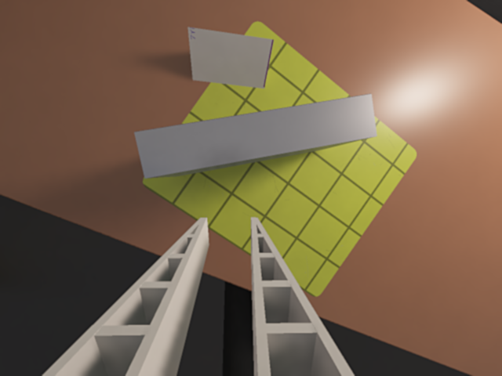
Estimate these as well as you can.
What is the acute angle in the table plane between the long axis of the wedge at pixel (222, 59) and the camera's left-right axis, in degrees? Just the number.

4

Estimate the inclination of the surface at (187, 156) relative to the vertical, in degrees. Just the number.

90

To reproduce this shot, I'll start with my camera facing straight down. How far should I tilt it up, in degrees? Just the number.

7

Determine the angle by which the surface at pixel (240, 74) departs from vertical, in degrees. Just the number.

38

